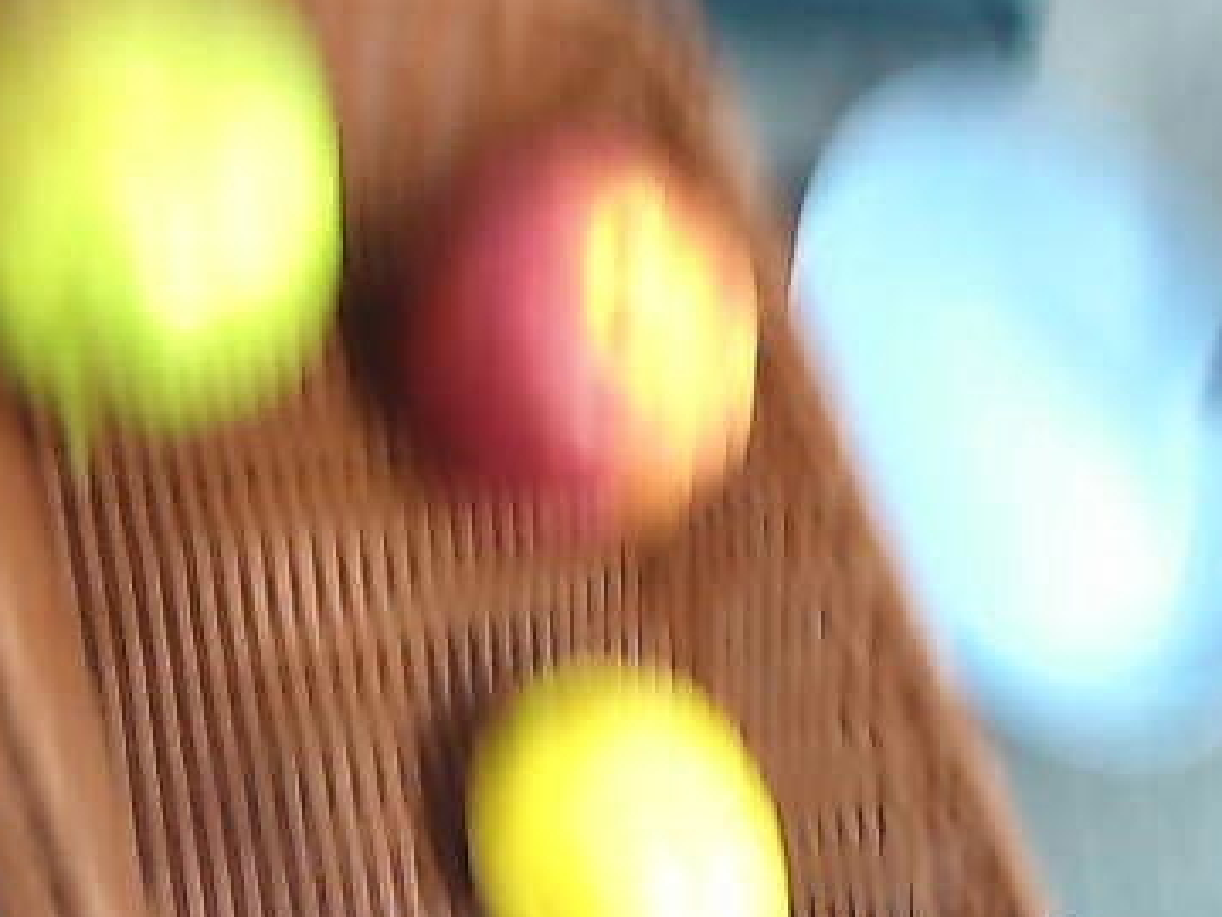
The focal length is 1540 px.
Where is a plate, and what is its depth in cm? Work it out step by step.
Pixel: (1064, 463)
Opposite edges: (923, 76), (1207, 749)
Size in the image = √((1207 - 923)² + (749 - 76)²) = 730 px
Physical size ≈ 23.7 cm
Depth = focal length · physical size / size in the image = 1540 · 23.7 / 730 = 50.0 cm
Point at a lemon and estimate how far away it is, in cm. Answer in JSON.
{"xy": [629, 881], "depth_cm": 28.4}
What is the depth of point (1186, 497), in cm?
51.5
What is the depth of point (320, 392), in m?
0.338
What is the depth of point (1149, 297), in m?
0.538
